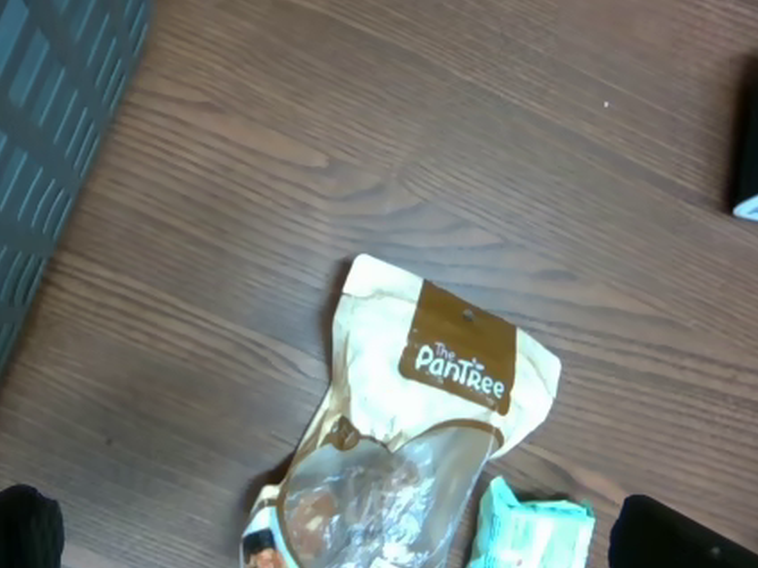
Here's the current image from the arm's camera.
<question>How far is the PaniTree treat pouch near <442, 388> in front of your fingers, counting only the direction they point (inches)?</question>
<answer>approximately 8.2 inches</answer>
<question>Exercise: find the lateral displacement from the fingertips to the PaniTree treat pouch near <442, 388>. (Unit: inches)</question>
<answer>2.5 inches right</answer>
